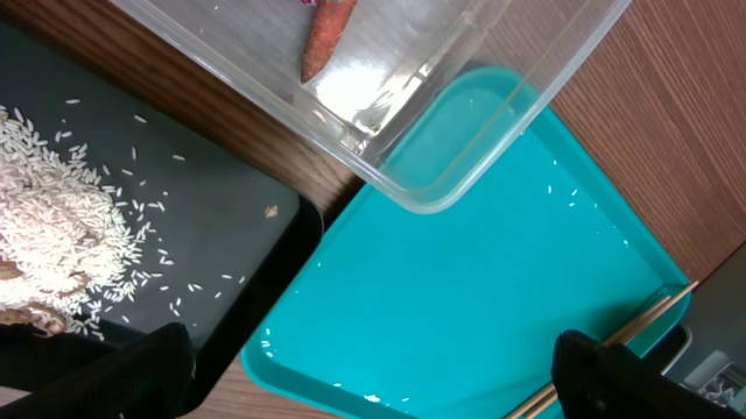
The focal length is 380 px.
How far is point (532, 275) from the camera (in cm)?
35.3
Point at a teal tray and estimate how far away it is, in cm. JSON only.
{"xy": [431, 302], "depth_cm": 33.1}
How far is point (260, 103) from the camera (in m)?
0.220
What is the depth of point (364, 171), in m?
0.169
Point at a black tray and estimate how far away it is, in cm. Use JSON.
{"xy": [222, 238], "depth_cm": 25.5}
